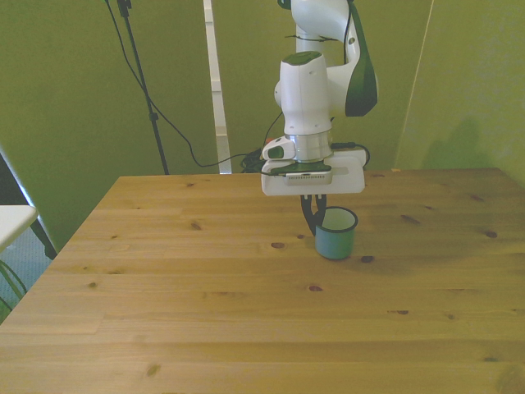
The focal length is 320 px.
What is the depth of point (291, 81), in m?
0.535
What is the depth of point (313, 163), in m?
0.595
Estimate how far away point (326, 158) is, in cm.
59.7
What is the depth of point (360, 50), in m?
0.619
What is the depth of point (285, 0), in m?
0.830
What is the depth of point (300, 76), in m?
0.526
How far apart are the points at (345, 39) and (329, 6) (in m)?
0.078
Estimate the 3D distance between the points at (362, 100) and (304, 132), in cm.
13.0
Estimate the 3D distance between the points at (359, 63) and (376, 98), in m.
0.071
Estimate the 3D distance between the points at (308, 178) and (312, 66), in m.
0.201
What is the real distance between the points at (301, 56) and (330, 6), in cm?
20.6
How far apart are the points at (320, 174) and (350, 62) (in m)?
0.219
